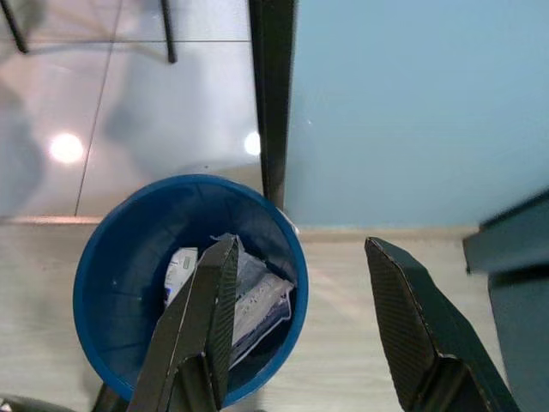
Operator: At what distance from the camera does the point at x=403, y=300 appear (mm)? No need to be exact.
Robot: 82
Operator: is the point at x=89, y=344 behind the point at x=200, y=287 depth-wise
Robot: Yes
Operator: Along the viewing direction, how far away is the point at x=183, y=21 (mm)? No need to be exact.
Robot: 968
